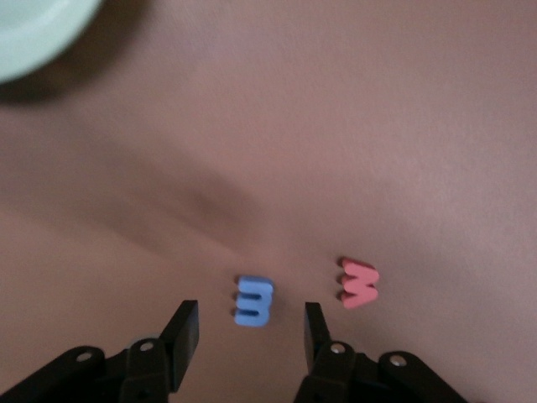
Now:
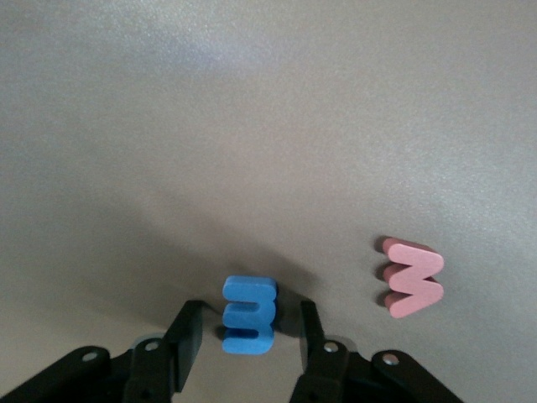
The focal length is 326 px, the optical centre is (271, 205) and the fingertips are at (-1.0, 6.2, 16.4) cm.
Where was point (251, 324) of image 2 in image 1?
[255, 308]
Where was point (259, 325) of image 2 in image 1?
[260, 308]
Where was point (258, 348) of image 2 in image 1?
[257, 322]
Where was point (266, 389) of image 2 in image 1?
[260, 349]
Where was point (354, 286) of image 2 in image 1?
[321, 286]
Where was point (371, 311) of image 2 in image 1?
[332, 303]
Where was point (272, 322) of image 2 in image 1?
[269, 307]
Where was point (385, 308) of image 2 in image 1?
[341, 301]
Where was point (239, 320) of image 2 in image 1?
[247, 304]
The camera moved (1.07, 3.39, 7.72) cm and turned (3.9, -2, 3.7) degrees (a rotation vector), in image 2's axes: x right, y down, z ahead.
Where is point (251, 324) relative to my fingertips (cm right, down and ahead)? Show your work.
In image 1: (255, 308)
Lens distortion: small
Corrected for the turn = (255, 308) rotated by (-3.9, 2, -3.7) degrees = (274, 333)
Parallax in x = 274 − 251 = 23 px
Pixels from centre = 274 − 271 = 3 px
Depth = (focal length × move right − pixels from centre × move ahead) ÷ parallax = (326 × 1.07 − 3 × 7.72) ÷ 23 = (348.82 − 23.16) ÷ 23 = 325.66 ÷ 23 = 14.2 cm
Right of the camera = (x − centre x) × depth ÷ focal length = (251 − 271) × 14.2 ÷ 326 = -0.9 cm
Down from the camera = (y − centre y) × depth ÷ focal length = (324 − 205) × 14.2 ÷ 326 = 5.2 cm
From the fingertips = (right, down, depth) − fingertips = (-0.9, 5.2, 14.2) − (-1.0, 6.2, 16.4) = (0.1, -1.0, -2.2) cm
Between the fingers? maybe
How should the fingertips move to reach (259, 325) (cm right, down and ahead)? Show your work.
In image 1: (260, 308)
Lens distortion: small
Corrected for the turn = (260, 308) rotated by (-3.9, 2, -3.7) degrees = (279, 333)
Parallax in x = 279 − 259 = 20 px
Pixels from centre = 279 − 271 = 8 px
Depth = (focal length × move right − pixels from centre × move ahead) ÷ parallax = (326 × 1.07 − 8 × 7.72) ÷ 20 = (348.82 − 61.76) ÷ 20 = 287.06 ÷ 20 = 14.4 cm
Right of the camera = (x − centre x) × depth ÷ focal length = (259 − 271) × 14.4 ÷ 326 = -0.5 cm
Down from the camera = (y − centre y) × depth ÷ focal length = (325 − 205) × 14.4 ÷ 326 = 5.3 cm
From the fingertips = (right, down, depth) − fingertips = (-0.5, 5.3, 14.4) − (-1.0, 6.2, 16.4) = (0.5, -0.9, -2.0) cm
Between the fingers? maybe
